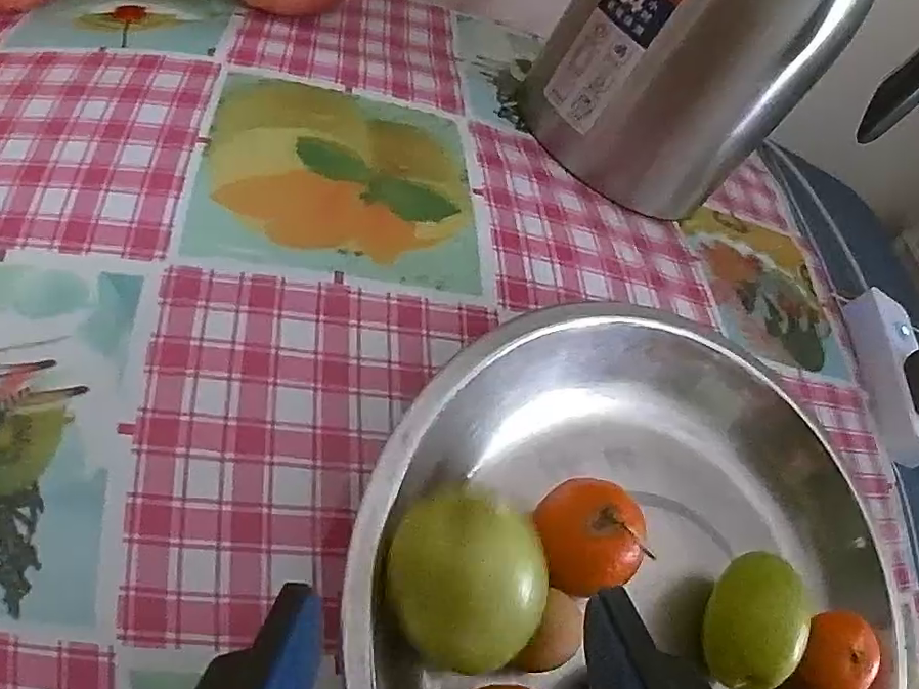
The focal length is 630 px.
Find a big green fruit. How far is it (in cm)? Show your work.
Location: (465, 579)
Endpoints: (425, 493), (510, 663)
Apparent size = sqrt((510 - 425)^2 + (663 - 493)^2) = 190 px
True size ≈ 4.7 cm
Depth = focal length * true size / apparent size = 630 * 4.7 / 190 = 15.6 cm
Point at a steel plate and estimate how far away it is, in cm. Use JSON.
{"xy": [601, 339], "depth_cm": 21.2}
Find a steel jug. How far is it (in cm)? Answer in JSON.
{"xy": [734, 9], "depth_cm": 20.5}
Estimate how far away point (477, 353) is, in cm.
18.1
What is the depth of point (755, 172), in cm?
39.3
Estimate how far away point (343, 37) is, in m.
0.289
